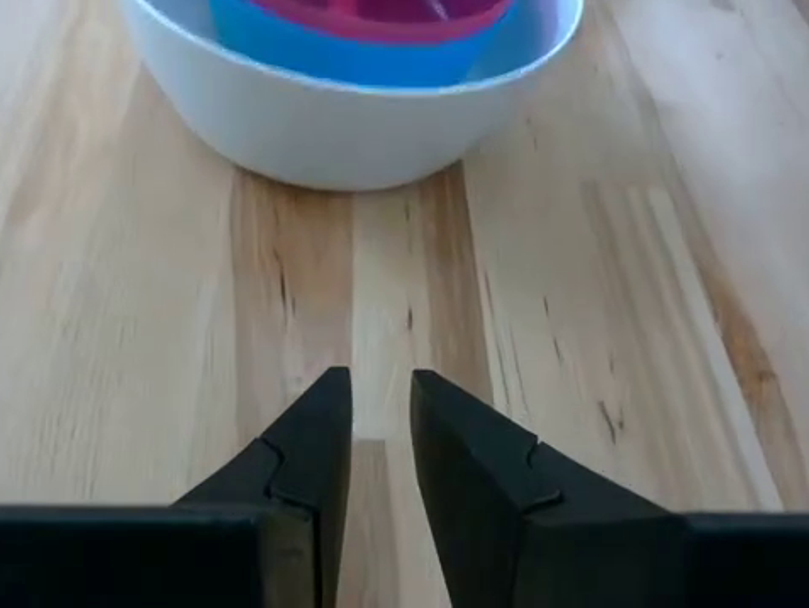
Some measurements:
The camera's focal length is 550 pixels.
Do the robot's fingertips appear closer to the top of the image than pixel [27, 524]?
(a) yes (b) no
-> a
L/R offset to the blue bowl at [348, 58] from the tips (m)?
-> left 0.007 meters
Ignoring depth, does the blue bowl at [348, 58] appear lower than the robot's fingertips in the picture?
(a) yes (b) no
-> b
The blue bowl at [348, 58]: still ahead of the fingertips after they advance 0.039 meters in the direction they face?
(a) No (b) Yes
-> b
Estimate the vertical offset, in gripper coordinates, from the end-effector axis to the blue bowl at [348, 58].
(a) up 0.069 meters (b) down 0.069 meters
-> a
